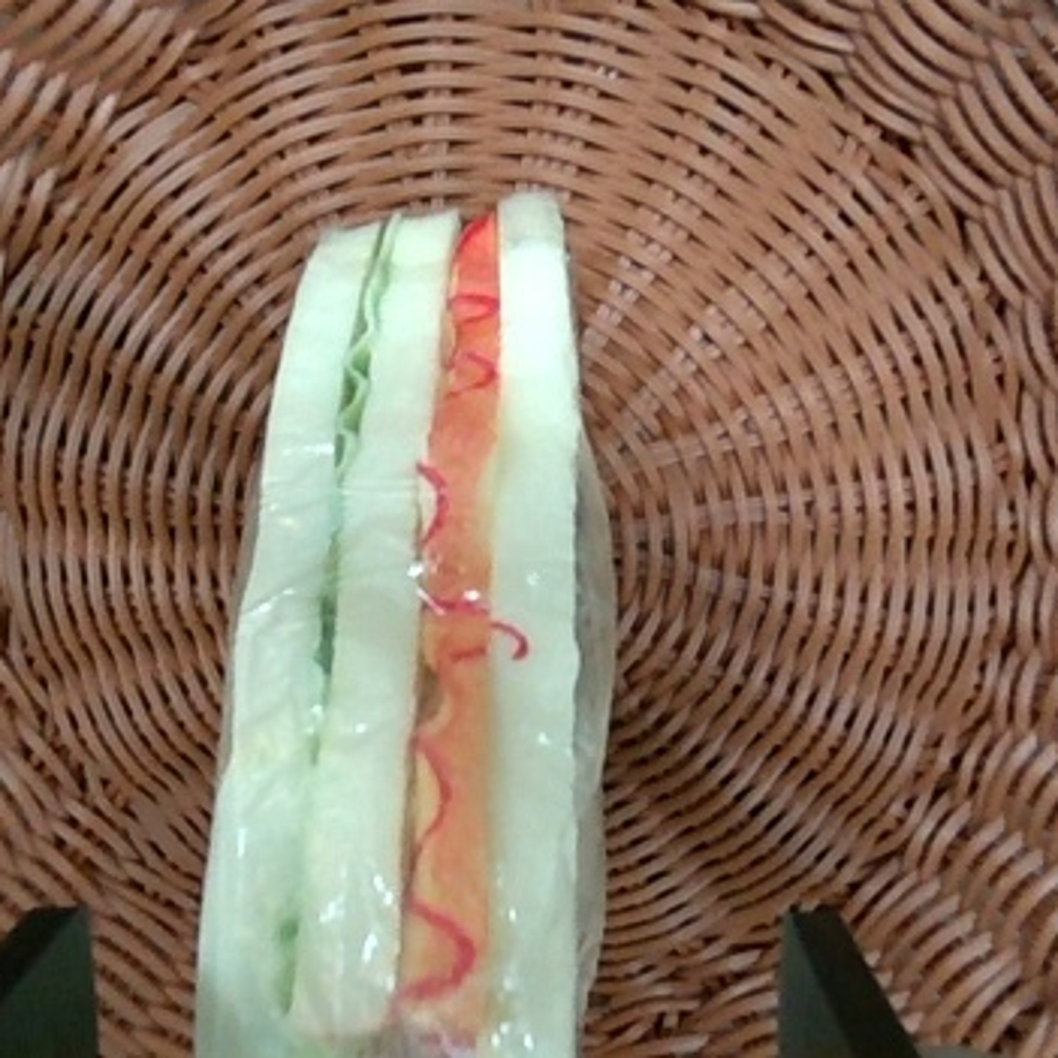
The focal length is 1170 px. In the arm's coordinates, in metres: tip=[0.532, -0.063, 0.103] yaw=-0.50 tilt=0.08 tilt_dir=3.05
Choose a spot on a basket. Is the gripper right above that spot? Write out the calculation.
Basket: at (969, 390)
Spot straight below the gripper: (445, 929)
Offset right in the picture ≈ 0.093 m
Offset up in the picture ≈ 0.069 m
Picture right, in the arm's axes = (cos(yaw), sin(yaw)) = (cos(-0.50), sin(-0.50)) = (0.878, -0.479)
Picture up, in the arm's axes = (-sin(yaw), cos(yaw)) = (0.479, 0.878)
Move = offset right * picture right + offset up * picture up = 0.093 * (0.878, -0.479) + 0.069 * (0.479, 0.878) = (0.115, 0.016) m
New position = tip + move = (0.532, -0.063) + (0.115, 0.016) = (0.647, -0.047) m
Distance to move = sqrt(0.115^2 + 0.016^2) = 0.116 m
Lined up (within 0.02 m)? 0.116 >= 0.02, so no
